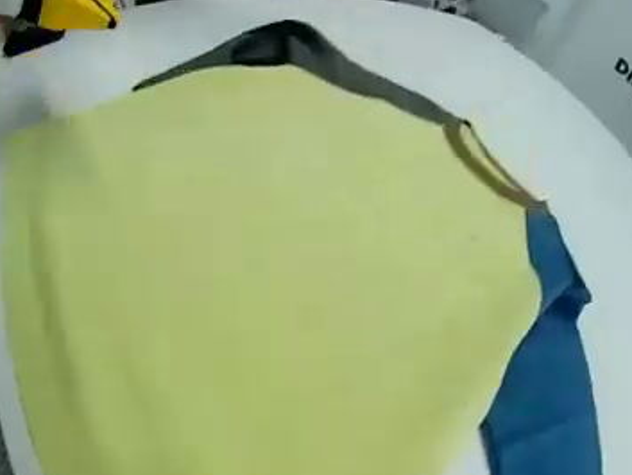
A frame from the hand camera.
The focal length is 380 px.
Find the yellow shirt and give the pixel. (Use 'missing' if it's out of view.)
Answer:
249,284
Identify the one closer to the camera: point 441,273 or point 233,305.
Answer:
point 233,305
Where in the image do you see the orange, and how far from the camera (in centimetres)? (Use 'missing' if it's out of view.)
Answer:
missing
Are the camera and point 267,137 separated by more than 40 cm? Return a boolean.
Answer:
false
